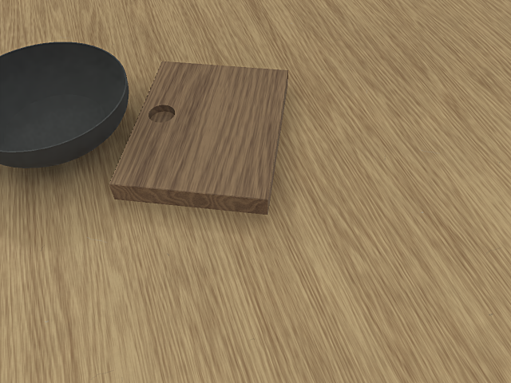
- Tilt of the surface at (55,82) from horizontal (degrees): 38°
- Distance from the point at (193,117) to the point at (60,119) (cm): 12 centimetres
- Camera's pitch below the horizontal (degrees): 50°
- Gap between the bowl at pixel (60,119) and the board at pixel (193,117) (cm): 1 centimetre
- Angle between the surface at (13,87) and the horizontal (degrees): 47°
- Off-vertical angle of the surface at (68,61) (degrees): 24°
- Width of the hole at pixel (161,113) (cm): 2 centimetres
